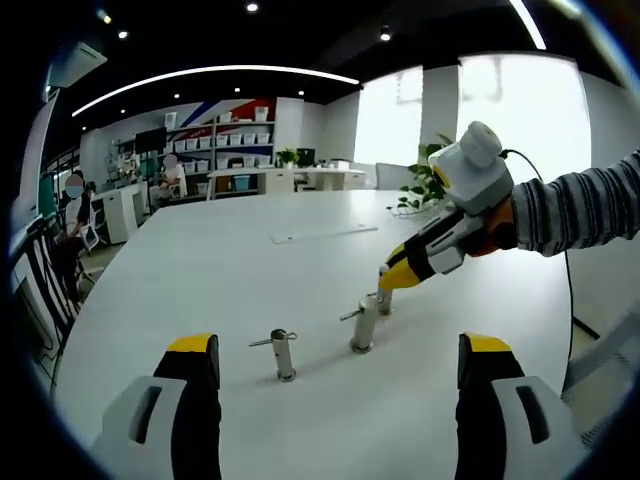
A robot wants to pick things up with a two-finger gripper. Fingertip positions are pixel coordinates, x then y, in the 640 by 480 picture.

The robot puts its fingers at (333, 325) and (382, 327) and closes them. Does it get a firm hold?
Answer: Yes

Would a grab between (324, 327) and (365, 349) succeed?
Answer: No

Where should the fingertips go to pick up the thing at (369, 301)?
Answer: [[332, 330], [384, 320]]

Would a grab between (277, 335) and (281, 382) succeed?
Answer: Yes

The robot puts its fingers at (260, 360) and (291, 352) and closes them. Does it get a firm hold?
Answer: No

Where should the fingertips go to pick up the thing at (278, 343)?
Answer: [[236, 355], [318, 356]]

